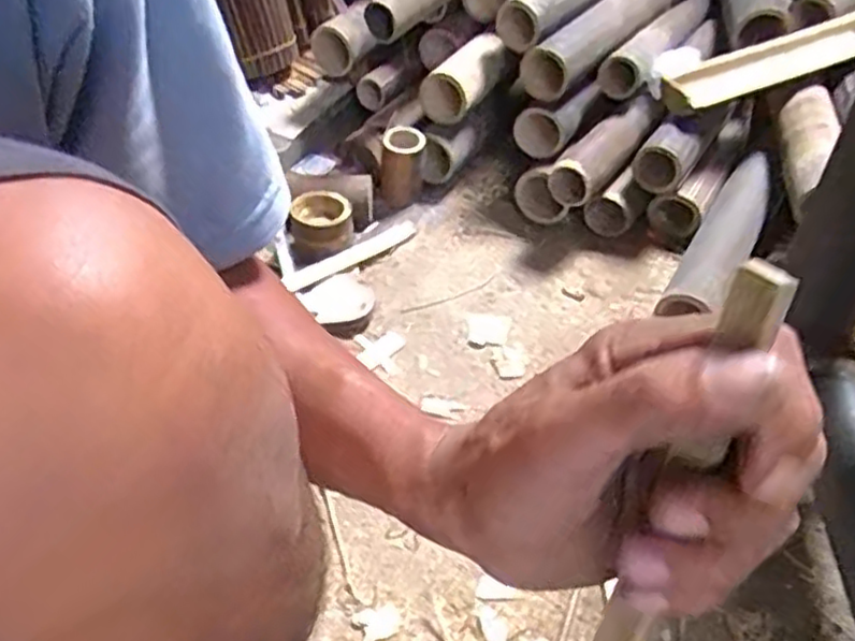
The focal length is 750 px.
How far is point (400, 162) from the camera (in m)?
0.985
